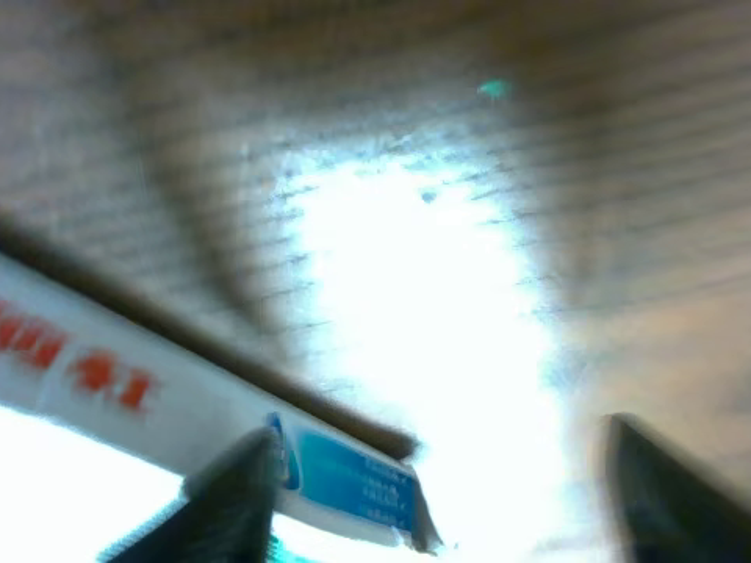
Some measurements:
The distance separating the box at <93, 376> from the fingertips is 2.3 inches.
